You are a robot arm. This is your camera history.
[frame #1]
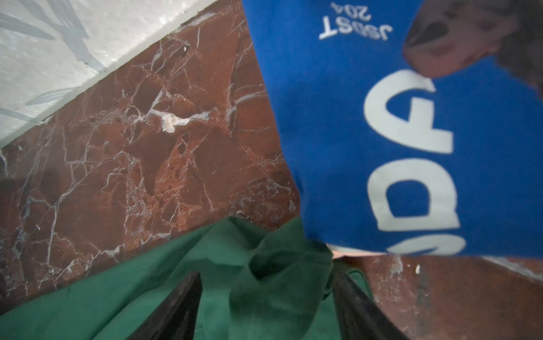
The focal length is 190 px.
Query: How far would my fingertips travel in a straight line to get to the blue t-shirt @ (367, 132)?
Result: around 78mm
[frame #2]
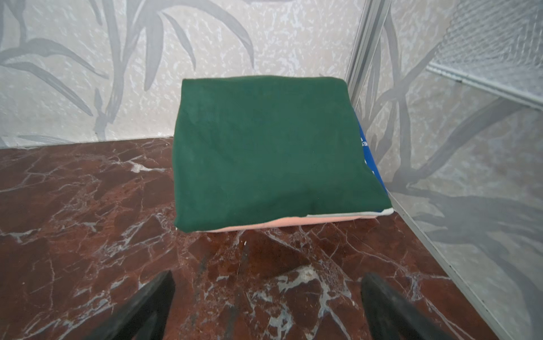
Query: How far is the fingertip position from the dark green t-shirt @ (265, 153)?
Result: around 163mm
